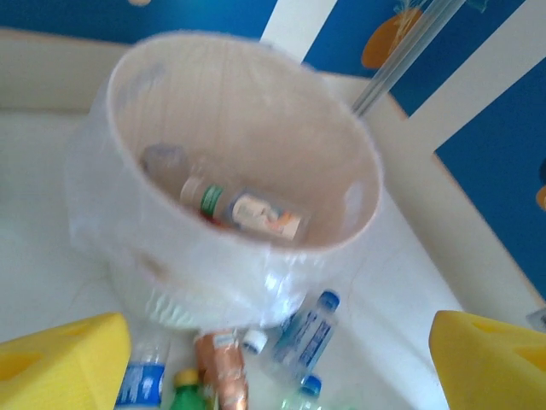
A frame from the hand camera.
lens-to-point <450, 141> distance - 778 mm
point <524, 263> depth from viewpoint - 685 mm
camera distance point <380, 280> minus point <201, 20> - 122 mm
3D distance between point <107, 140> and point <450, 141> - 770 mm
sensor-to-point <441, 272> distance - 787 mm
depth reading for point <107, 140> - 223 mm
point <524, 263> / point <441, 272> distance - 163 mm
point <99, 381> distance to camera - 80 mm
